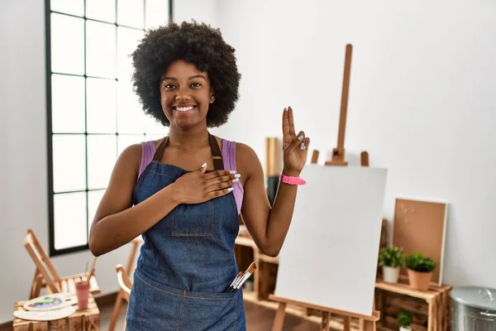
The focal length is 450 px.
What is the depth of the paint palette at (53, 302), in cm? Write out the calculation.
Edges: (23, 305), (77, 299)
Actual size ≈ 31.0 cm
Apparent size = √((77 - 23)² + (305 - 299)²) = 54 px
Distance from the camera = focal length · actual size / apparent size = 450 · 31.0 / 54 = 258.3 cm
